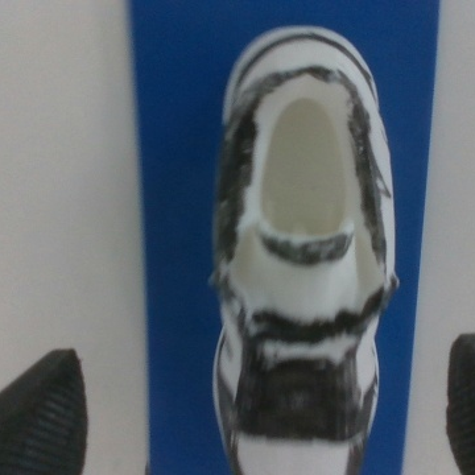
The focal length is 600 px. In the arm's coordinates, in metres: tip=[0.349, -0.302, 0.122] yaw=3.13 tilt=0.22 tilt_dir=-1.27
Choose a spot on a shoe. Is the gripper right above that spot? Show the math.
Shoe: at (305, 281)
Where the gripper would land: (274, 351)
Offset right in the image ~ 0.008 m
Offset up in the image ~ 0.016 m
Image right, in the arm's axes = (cos(yaw), sin(yaw)) = (cos(3.13), sin(3.13)) = (-1.000, 0.012)
Image up, in the arm's axes = (-sin(yaw), cos(yaw)) = (-0.012, -1.000)
Move = offset right * image right + offset up * image up = 0.008 * (-1.000, 0.012) + 0.016 * (-0.012, -1.000) = (-0.008, -0.016) m
New position = tip + move = (0.349, -0.302) + (-0.008, -0.016) = (0.341, -0.318) m
Length of the move = sqrt((-0.008)**2 + (-0.016)**2) = 0.018 m
Lined up (within 0.02 m)? 0.018 < 0.02, so yes
